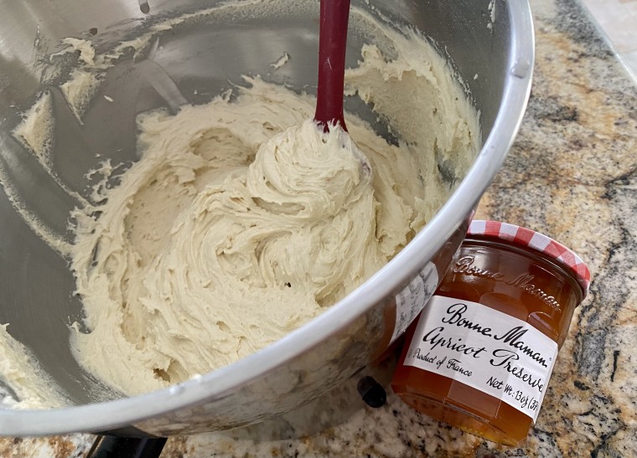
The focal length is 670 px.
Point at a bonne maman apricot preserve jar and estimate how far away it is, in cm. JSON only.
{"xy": [492, 331], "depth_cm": 34.6}
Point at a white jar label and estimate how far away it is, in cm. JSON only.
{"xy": [484, 351], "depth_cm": 34.4}
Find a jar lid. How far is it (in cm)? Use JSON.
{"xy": [536, 245], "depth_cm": 35.1}
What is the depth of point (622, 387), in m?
0.38
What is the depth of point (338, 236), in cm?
43.6
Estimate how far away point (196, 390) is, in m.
0.25
